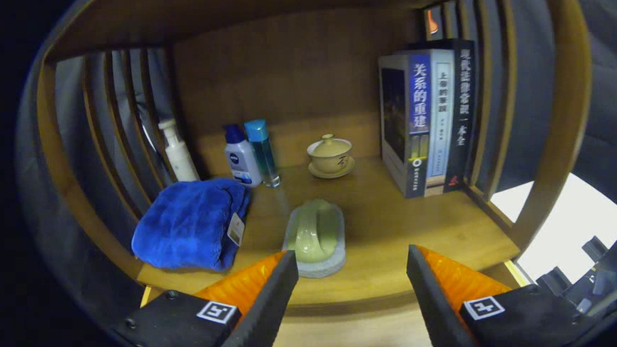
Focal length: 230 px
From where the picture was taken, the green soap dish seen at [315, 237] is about 253 mm away.
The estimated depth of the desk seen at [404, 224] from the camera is 306 mm.
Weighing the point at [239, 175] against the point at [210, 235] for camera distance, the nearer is the point at [210, 235].
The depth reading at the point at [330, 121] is 484 mm.
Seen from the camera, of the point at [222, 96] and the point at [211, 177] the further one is the point at [211, 177].
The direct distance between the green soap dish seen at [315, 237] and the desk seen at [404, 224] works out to 139 mm.
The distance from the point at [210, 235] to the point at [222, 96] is 340 mm.
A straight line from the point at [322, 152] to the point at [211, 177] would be 307 mm long.
